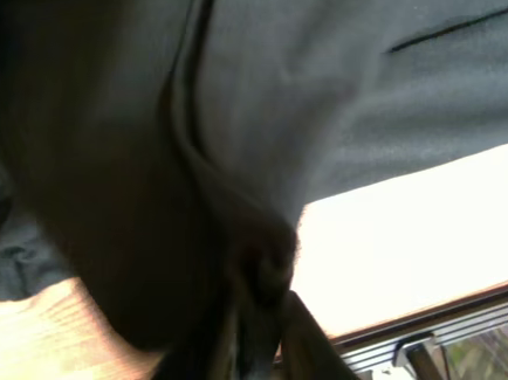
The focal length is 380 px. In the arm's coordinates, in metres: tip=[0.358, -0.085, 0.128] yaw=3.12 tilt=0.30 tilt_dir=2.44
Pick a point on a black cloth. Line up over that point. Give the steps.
Black cloth: at (184, 94)
Going straight down, the gripper lands at: (205, 95)
Offset right in the image ~ -0.010 m
Offset up in the image ~ 0.001 m
Image right, in the arm's axes = (cos(yaw), sin(yaw)) = (cos(3.12), sin(3.12)) = (-1.000, 0.022)
Image up, in the arm's axes = (-sin(yaw), cos(yaw)) = (-0.022, -1.000)
Move = offset right * image right + offset up * image up = -0.010 * (-1.000, 0.022) + 0.001 * (-0.022, -1.000) = (0.010, -0.001) m
New position = tip + move = (0.358, -0.085) + (0.010, -0.001) = (0.368, -0.086) m
Length of the move = sqrt(0.010**2 + (-0.001)**2) = 0.010 m
Already lined up (within 0.02 m)? 0.010 < 0.02, so yes
